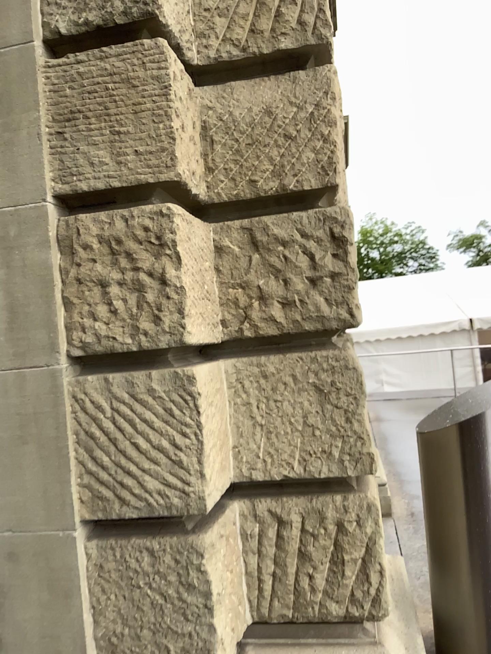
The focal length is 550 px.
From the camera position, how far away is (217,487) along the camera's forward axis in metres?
1.82

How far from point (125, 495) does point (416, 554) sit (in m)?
2.62

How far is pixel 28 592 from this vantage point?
1.71 m

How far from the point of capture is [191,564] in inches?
64.8

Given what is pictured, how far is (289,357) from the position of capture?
1971mm

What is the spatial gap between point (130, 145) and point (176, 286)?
1.53 feet

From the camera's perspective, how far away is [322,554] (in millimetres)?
1912

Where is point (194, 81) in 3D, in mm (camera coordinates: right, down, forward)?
(-199, -928, 2086)

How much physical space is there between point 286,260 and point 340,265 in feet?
0.62

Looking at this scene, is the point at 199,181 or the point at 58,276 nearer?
the point at 58,276

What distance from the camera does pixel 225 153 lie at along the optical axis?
78.1 inches

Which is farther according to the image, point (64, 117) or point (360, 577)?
point (360, 577)

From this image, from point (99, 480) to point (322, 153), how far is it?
1.32 metres

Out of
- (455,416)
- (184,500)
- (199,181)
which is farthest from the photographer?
(455,416)

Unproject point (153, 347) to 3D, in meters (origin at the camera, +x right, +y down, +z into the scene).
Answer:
(-0.29, 0.07, 1.68)

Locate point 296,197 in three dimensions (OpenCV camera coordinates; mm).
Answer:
(184, -472, 2010)

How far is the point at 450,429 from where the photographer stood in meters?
2.10

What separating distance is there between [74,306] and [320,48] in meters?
1.24

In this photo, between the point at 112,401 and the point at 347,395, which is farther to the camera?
the point at 347,395

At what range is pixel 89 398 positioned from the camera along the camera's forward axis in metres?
1.70

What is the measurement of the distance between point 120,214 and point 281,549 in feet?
4.17

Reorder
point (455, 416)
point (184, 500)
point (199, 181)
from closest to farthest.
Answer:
point (184, 500), point (199, 181), point (455, 416)

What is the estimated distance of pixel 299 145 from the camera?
193 cm
